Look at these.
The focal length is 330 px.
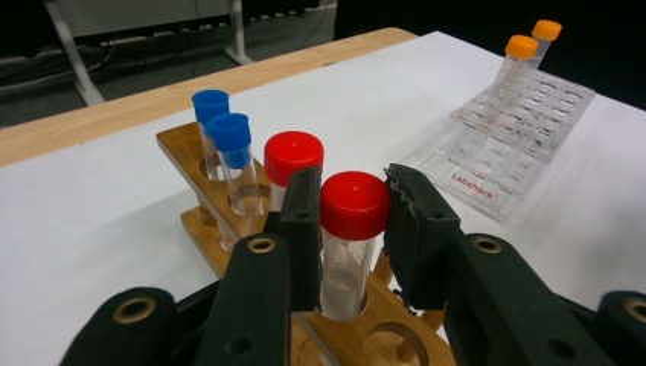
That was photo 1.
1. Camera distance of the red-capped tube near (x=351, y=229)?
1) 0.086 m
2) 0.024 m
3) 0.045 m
1
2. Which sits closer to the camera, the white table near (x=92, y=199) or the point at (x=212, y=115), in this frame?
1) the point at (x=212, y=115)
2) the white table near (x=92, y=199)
1
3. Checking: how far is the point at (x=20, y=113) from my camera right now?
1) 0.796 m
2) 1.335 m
2
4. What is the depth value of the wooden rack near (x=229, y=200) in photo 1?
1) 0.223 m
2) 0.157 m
2
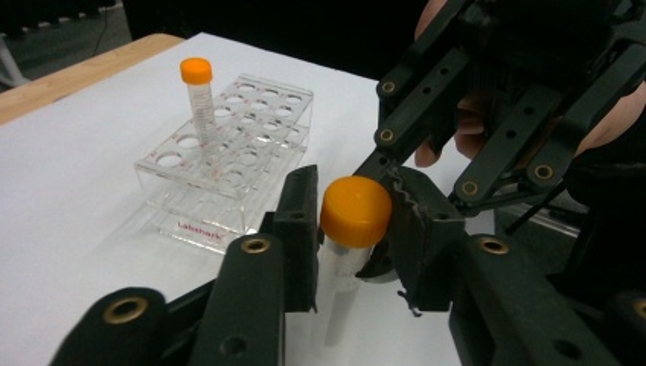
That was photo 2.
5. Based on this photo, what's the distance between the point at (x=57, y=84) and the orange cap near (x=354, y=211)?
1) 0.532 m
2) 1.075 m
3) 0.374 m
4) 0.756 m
1
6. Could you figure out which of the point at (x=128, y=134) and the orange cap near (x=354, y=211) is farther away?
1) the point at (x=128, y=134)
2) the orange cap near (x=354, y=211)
1
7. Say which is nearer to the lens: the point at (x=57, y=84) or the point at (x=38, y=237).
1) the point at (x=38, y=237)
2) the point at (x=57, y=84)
1
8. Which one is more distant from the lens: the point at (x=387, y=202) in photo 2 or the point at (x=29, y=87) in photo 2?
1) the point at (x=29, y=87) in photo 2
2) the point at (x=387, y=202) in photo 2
1
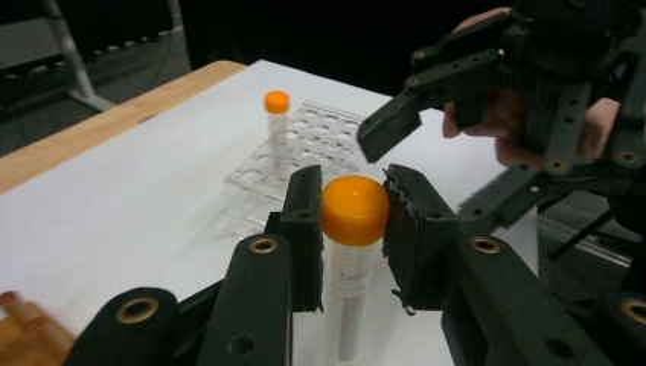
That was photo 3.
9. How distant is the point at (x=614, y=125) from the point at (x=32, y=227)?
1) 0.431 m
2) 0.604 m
1
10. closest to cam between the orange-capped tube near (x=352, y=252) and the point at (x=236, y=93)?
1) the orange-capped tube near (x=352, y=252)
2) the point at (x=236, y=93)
1
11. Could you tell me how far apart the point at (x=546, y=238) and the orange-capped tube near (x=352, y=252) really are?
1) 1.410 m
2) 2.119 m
1
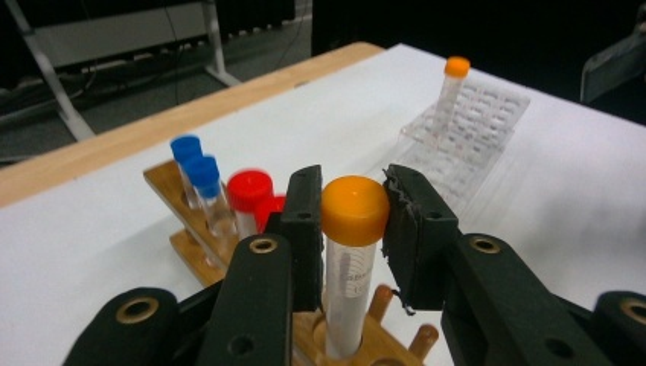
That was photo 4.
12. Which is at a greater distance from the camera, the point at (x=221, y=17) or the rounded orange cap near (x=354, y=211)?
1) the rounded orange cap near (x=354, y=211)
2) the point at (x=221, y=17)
2
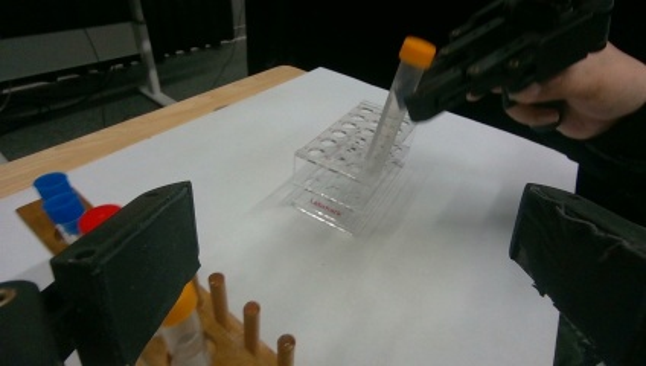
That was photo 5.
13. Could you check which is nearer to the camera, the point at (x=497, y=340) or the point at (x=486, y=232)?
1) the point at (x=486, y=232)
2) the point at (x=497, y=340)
2
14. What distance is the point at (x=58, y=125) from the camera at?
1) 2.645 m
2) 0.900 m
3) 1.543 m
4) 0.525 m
3
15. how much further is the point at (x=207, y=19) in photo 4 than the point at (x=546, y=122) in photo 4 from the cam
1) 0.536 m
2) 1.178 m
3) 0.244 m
2
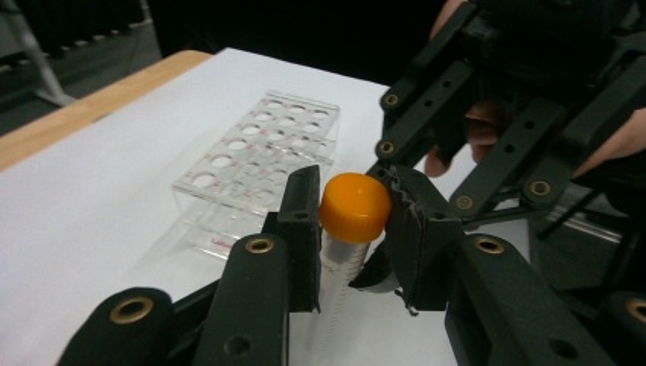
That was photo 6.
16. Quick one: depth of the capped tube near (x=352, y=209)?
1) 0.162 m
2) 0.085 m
2
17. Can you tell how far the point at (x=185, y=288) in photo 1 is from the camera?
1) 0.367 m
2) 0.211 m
2
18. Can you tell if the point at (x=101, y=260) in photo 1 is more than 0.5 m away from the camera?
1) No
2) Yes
1
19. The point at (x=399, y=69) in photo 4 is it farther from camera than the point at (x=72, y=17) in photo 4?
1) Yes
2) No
2
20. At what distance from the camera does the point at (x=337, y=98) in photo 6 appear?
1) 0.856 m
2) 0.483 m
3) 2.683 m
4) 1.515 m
2
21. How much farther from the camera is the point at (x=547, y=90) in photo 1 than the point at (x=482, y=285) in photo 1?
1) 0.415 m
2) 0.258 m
2
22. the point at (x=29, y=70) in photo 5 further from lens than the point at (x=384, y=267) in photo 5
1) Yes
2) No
1
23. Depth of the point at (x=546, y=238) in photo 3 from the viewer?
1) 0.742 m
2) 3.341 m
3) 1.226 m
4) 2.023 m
3
